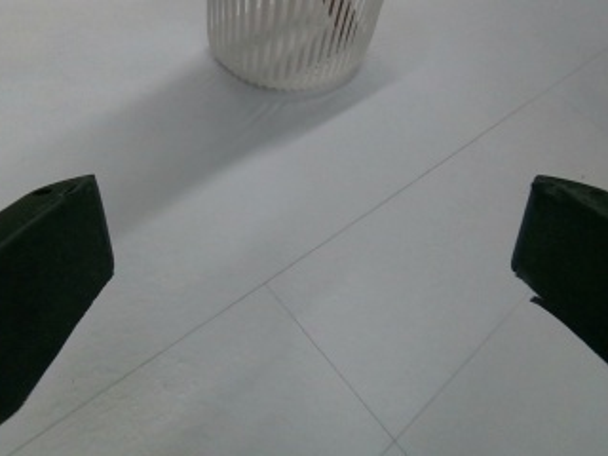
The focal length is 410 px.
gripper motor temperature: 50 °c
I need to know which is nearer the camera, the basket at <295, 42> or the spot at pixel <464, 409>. spot at pixel <464, 409>
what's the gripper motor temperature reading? 50 °c
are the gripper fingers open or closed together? they're open, with a wide gap between them.
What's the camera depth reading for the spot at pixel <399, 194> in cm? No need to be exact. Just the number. 26
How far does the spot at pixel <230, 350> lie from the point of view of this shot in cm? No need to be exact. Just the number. 19
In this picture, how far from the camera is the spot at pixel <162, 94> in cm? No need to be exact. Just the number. 27
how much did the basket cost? i can't tell the price of the basket from a photo.
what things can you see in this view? there's a white slatted basket on a pale floor-like surface with thin lines, plus two dark gripper fingers at the sides.
